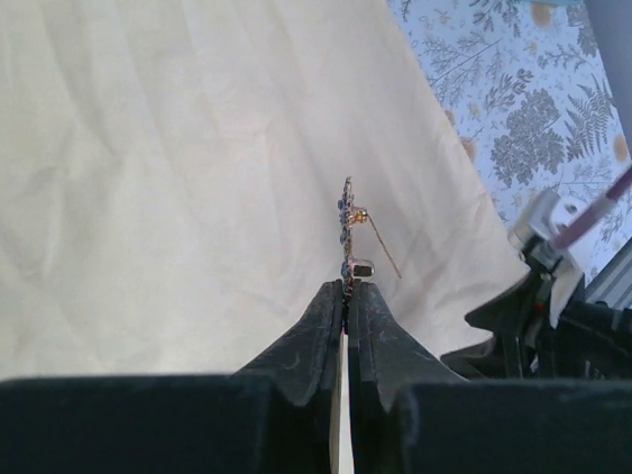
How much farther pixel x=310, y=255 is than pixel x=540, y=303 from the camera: 9.1 centimetres.
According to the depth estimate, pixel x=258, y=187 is 37.8 centimetres from the camera.
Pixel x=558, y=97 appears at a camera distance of 58.6 centimetres.
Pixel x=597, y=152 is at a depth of 62.8 centimetres.
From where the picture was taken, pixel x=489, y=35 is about 52.6 centimetres away.
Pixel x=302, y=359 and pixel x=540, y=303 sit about 27.0 centimetres from each other.
